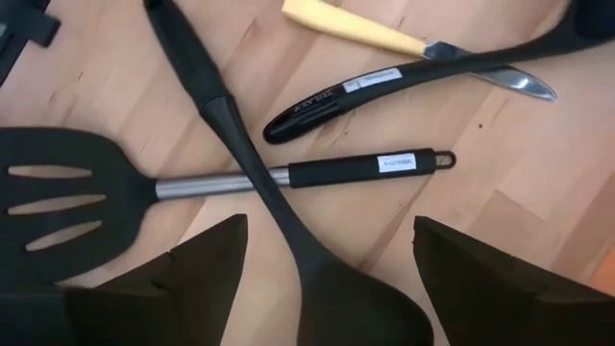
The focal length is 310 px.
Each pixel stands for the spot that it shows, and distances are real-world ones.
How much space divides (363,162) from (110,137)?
203 millimetres

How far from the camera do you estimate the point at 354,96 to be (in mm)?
215

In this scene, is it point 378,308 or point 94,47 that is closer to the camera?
point 378,308

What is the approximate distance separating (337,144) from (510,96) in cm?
13.7

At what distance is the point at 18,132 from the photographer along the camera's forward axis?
0.750ft

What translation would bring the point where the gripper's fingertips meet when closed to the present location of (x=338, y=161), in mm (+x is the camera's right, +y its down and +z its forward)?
(15, -28, 119)

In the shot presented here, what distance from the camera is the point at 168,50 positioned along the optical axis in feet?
0.746

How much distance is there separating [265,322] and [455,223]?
171 millimetres

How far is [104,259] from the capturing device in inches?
9.65

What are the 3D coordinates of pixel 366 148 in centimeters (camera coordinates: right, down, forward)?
(4.8, -2.0, 24.2)

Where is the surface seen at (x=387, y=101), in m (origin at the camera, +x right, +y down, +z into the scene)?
(0.064, -0.057, 0.239)

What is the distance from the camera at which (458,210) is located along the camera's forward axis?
241 millimetres

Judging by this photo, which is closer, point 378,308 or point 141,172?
point 378,308

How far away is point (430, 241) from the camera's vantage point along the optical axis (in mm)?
92

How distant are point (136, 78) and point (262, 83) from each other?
0.335ft

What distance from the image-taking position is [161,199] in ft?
0.802

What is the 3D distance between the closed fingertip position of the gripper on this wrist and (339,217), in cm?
13.8

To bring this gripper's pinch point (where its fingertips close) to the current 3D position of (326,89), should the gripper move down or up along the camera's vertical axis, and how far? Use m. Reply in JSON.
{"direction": "up", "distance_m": 0.079}

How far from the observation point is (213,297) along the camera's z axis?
77 millimetres

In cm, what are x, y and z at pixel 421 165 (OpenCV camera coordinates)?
(8.5, -0.7, 22.6)

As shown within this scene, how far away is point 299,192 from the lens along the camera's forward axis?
0.804ft

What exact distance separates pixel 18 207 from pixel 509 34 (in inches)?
16.25

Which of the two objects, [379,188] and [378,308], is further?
[379,188]

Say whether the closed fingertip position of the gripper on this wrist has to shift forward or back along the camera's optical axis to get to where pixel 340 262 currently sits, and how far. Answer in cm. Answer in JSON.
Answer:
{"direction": "forward", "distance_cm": 12.1}

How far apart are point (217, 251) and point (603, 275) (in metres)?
0.297
